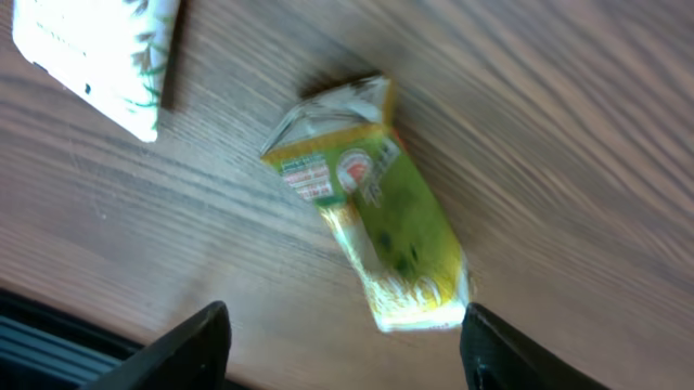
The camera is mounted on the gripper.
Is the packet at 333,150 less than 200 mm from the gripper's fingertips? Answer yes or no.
Yes
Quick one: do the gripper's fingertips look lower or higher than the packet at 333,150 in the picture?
Lower
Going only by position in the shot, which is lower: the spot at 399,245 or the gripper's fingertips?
The gripper's fingertips
